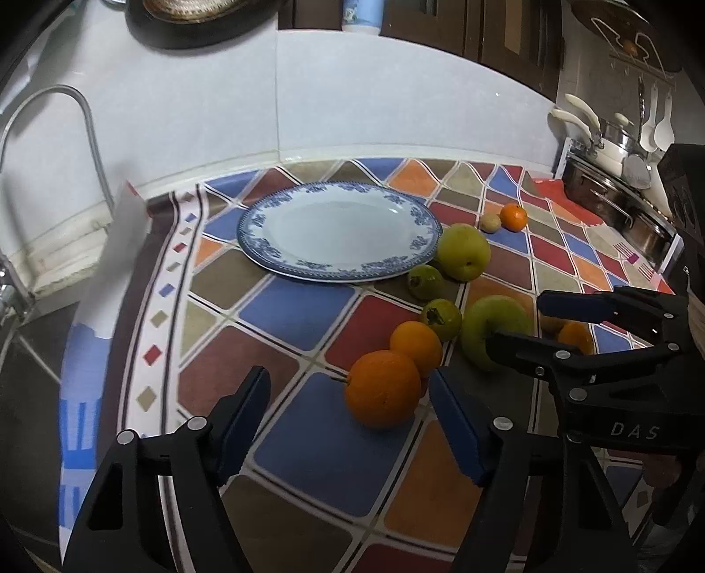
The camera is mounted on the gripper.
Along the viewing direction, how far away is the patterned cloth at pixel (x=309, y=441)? approx. 13.0 centimetres
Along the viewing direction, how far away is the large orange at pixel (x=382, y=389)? approx. 12.0 centimetres
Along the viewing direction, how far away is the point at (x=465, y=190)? approx. 41.1 centimetres
